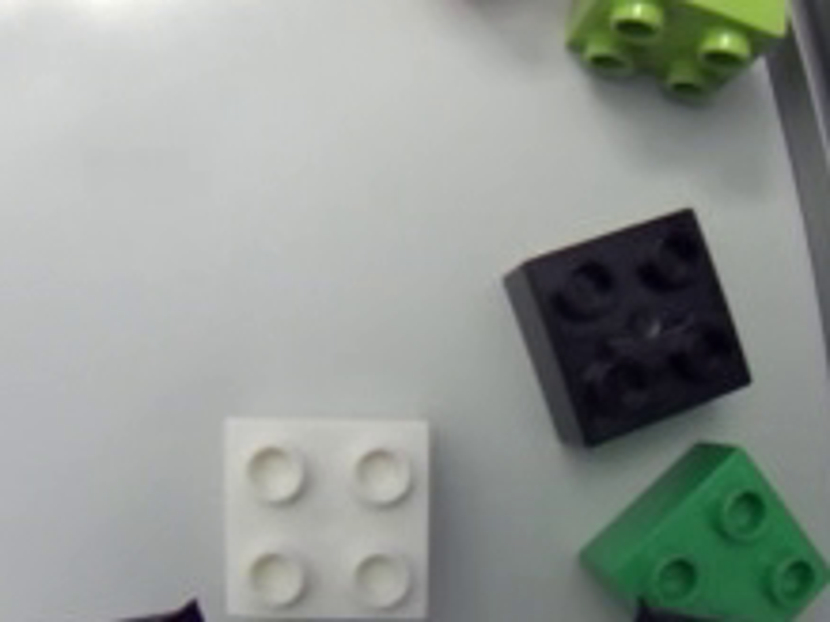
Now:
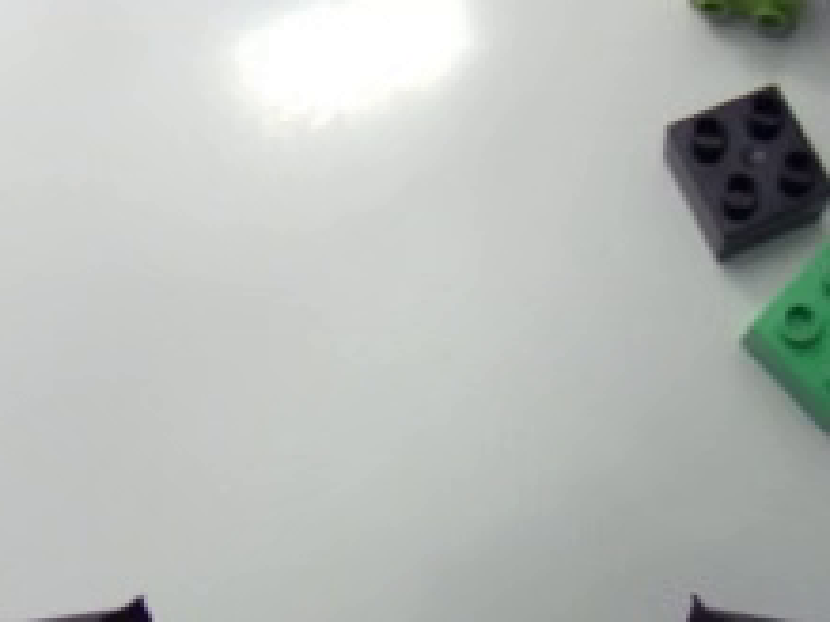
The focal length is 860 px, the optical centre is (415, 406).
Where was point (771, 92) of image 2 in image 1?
[684, 220]
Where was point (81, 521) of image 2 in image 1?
out of view
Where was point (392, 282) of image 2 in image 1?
[98, 438]
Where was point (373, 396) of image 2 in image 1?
[75, 598]
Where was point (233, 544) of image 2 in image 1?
out of view
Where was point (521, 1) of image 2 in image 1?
[321, 5]
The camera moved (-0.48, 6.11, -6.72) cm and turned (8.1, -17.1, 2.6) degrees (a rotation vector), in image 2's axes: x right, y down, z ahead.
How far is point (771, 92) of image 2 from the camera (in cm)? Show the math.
In image 1: (684, 220)
Lens distortion: too large to triangulate
Depth by eye ≈ 18.4 cm
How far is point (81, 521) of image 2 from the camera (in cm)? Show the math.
In image 1: out of view, so can't triangulate
Depth by eye ≈ 23.4 cm
